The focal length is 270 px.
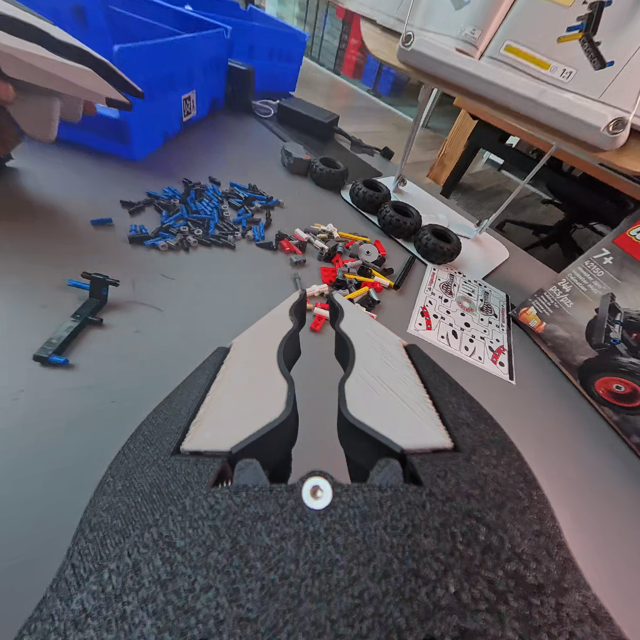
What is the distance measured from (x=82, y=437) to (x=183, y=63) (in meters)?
0.42

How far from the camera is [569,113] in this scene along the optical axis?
0.21 m

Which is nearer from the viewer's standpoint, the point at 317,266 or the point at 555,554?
the point at 555,554

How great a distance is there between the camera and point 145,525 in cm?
5.1

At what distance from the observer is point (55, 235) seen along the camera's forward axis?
0.23 meters

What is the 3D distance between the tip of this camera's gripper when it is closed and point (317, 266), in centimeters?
13.3

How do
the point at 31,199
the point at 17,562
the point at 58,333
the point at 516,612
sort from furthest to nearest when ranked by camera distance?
the point at 31,199 → the point at 58,333 → the point at 17,562 → the point at 516,612

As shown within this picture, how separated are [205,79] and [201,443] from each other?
1.697ft

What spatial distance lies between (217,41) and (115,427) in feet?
1.69

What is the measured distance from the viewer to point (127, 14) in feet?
1.35

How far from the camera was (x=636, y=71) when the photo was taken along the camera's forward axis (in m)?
0.20

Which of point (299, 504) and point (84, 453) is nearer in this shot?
point (299, 504)

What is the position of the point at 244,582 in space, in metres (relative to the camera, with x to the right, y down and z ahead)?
(-0.012, 0.040, 0.041)

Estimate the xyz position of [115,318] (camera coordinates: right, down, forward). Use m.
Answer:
(-0.147, -0.001, 0.193)

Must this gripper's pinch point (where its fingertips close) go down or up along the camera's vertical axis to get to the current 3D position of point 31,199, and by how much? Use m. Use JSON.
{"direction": "up", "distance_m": 0.094}

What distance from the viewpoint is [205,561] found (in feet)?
0.14

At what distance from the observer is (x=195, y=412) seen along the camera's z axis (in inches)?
2.81

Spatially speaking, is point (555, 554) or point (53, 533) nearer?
point (555, 554)

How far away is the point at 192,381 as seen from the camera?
8.1 centimetres

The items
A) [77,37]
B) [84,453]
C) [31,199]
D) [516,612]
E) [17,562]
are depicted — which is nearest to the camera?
[516,612]

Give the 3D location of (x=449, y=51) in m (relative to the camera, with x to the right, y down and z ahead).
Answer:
(0.114, -0.237, 0.237)

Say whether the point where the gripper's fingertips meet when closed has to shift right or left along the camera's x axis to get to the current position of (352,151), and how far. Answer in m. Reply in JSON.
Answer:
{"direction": "right", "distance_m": 0.059}

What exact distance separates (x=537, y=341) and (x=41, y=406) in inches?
15.82

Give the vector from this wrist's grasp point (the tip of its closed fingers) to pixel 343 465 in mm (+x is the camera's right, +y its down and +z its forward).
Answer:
(15, 106, 16)

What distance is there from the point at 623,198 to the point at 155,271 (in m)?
1.74

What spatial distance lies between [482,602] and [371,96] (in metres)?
5.10

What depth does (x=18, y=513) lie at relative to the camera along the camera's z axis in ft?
0.41
